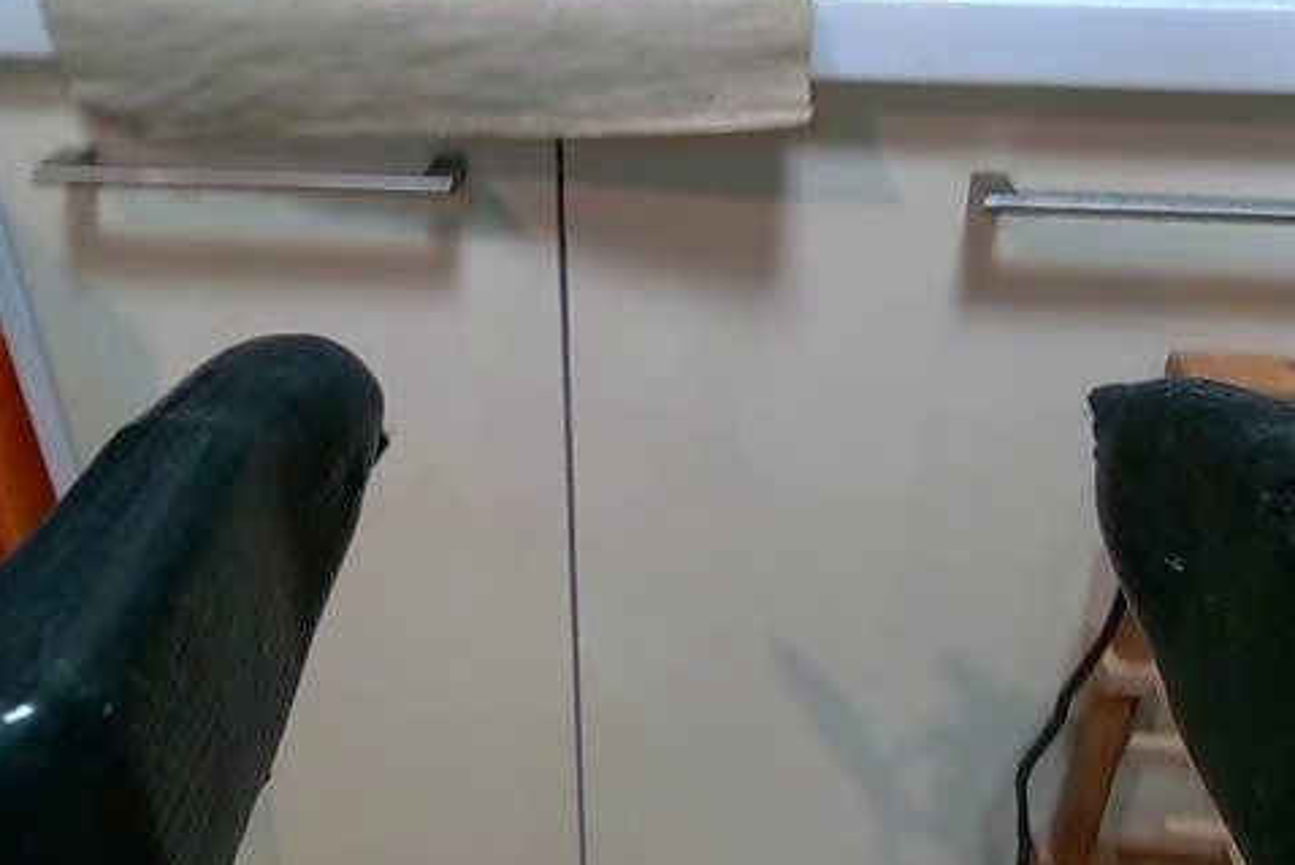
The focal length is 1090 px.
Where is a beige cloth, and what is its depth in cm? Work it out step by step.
Location: (190, 42)
Opposite edges: (51, 37), (809, 0)
Size in pixels = √((809 − 51)² + (37 − 0)²) = 759 px
True size ≈ 33.1 cm
Distance from the camera = focal length × true size ÷ size in pixels = 1090 × 33.1 ÷ 759 = 47.5 cm
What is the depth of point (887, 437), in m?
0.56
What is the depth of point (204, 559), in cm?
6.6
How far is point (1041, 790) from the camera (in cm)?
66.0
